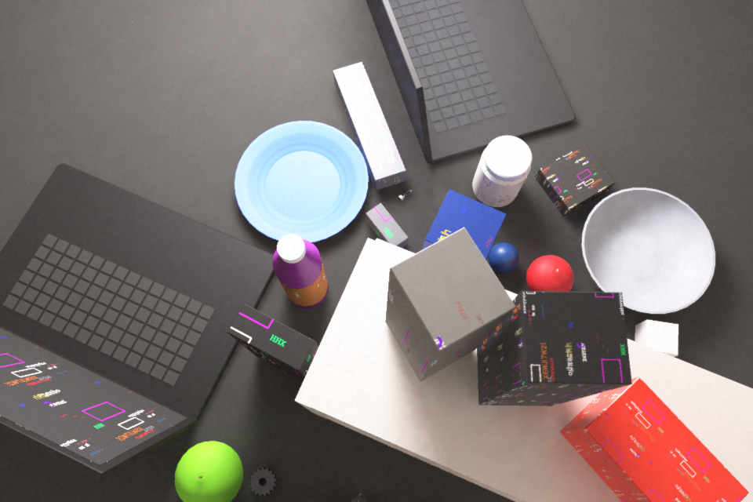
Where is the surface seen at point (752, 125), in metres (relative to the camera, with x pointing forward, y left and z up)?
(0.944, -0.565, 0.189)

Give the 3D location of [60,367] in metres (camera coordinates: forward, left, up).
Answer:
(0.781, 0.392, -0.145)

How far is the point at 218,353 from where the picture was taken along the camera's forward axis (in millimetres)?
825

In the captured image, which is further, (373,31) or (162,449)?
(373,31)

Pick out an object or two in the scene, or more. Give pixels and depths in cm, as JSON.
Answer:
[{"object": "laptop", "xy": [469, 72], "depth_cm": 95.6}]

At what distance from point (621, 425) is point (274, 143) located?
0.607m

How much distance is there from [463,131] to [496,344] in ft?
1.546

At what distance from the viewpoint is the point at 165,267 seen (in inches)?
33.91

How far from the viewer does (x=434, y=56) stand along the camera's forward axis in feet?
3.166

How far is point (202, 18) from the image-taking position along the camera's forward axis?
1.000 meters

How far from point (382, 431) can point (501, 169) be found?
37.7 cm

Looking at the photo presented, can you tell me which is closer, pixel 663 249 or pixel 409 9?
pixel 663 249

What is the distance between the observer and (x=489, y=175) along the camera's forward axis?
82.6cm

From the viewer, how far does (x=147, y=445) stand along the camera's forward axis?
67.4cm

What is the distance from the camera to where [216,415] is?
813 mm

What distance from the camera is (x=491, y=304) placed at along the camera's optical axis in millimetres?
446

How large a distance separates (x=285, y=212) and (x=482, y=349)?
1.329 feet

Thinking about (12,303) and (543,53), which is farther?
(543,53)
